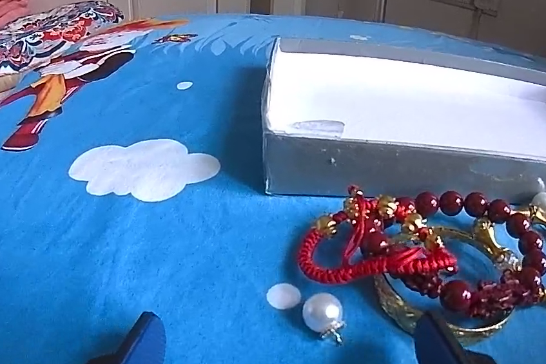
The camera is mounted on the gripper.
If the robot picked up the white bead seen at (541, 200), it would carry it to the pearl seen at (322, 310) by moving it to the left in the frame.
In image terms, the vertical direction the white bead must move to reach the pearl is down.
